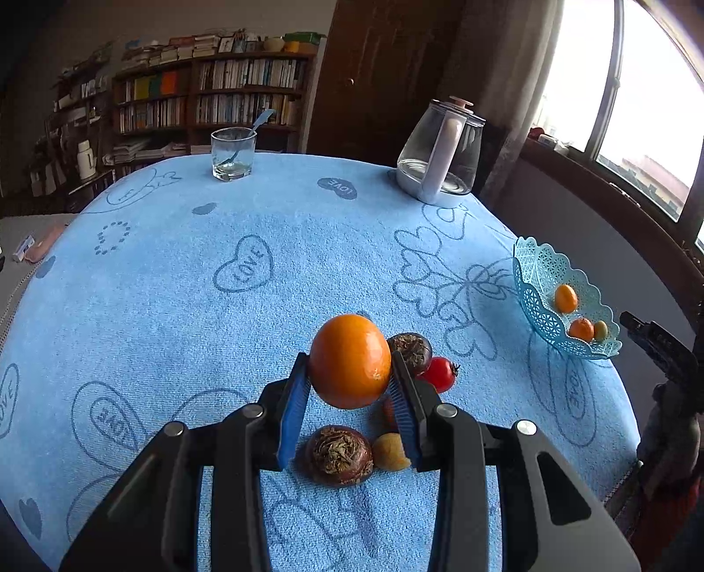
**Question:** Looking at the orange @ x=350, y=354, how wide is it? (Unit: cm) Tell me briefly.
**Answer:** 3.4 cm wide.

**Question:** which one is more distant the orange @ x=350, y=354 or the tomato @ x=441, y=372
Tell me briefly.
**Answer:** the tomato

